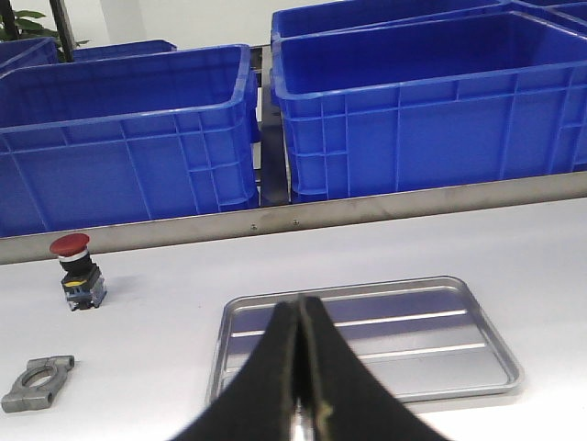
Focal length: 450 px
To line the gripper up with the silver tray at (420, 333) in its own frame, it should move 11 centimeters right and 17 centimeters down.
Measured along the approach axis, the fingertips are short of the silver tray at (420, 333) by 24 centimeters.
